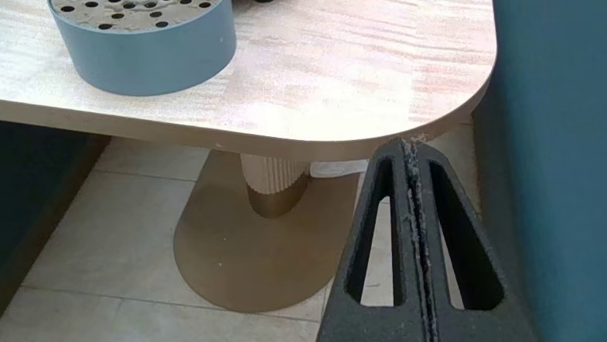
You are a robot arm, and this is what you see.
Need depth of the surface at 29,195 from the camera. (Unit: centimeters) 104.5 cm
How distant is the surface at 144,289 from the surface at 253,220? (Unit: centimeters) 27.6 cm
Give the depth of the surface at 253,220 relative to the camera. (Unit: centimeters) 119.3 cm
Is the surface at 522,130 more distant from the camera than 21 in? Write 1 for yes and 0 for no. 1
